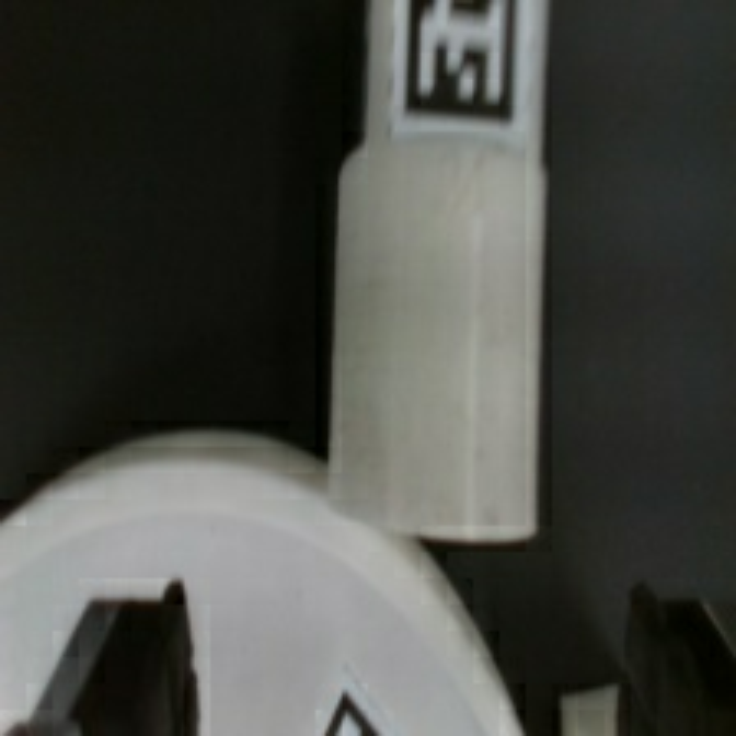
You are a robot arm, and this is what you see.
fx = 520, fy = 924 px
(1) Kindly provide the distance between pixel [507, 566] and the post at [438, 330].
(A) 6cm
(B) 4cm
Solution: (A)
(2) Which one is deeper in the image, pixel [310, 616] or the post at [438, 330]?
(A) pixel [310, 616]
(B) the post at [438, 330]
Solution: (A)
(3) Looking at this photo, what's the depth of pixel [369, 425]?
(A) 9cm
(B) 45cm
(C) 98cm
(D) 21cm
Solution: (A)
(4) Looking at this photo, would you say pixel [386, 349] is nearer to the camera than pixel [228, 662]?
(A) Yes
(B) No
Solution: (A)
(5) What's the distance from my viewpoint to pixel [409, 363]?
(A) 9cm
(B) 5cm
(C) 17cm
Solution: (A)
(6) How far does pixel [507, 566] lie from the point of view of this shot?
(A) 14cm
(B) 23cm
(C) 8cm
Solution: (A)
